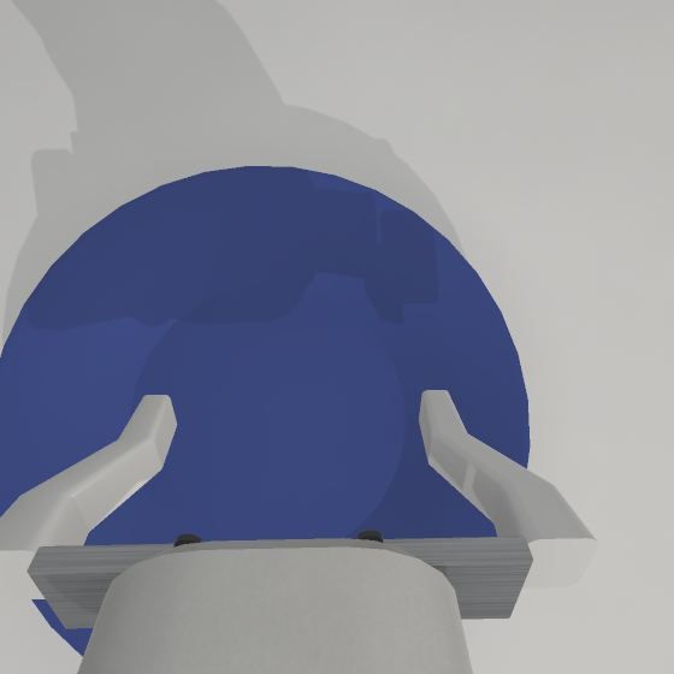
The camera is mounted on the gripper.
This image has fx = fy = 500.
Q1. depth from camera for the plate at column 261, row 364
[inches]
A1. About 7.1in from the camera.

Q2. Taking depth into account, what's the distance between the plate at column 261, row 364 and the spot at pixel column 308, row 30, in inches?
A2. 5.4in

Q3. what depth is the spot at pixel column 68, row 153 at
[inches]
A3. The spot at pixel column 68, row 153 sits about 7.6in away.

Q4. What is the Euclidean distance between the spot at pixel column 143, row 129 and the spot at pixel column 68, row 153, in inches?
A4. Roughly 1.2in in a straight line.

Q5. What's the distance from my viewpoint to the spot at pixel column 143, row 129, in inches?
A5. That's 7.7in.

